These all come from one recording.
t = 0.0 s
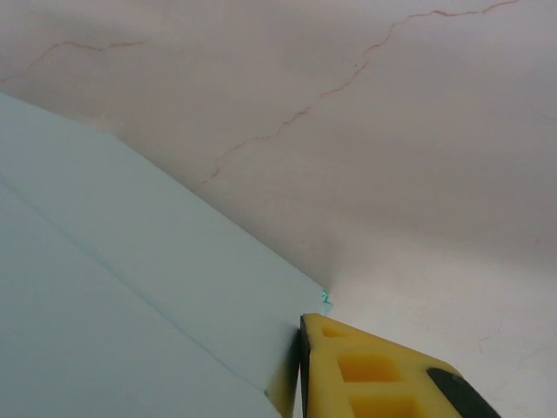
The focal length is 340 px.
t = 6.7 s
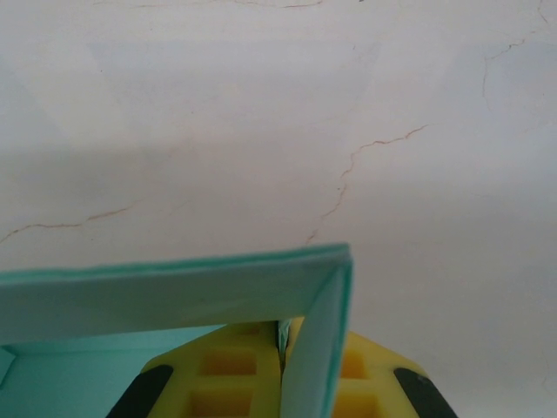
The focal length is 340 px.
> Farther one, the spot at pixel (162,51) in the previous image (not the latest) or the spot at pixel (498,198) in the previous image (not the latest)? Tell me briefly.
The farther one is the spot at pixel (162,51) in the previous image (not the latest).
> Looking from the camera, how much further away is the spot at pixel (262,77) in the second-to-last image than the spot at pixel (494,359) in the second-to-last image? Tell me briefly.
The spot at pixel (262,77) in the second-to-last image is farther by 0.040 m.
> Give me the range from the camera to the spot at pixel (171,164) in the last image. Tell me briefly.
Looks like 0.242 m.
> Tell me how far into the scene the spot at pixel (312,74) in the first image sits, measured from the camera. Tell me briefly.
Its depth is about 0.206 m.
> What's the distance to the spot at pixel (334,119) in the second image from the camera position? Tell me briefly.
About 0.270 m from the camera.
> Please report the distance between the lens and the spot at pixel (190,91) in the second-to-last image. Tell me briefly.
It's roughly 0.220 m from the lens.
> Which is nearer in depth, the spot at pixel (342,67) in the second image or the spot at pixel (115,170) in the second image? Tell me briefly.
It's the spot at pixel (115,170) in the second image.
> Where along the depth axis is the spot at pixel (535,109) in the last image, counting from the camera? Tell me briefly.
0.291 m.
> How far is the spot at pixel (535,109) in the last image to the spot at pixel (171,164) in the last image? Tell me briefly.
0.307 m
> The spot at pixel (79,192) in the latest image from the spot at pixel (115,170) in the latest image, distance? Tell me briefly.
About 0.027 m, straight-line.
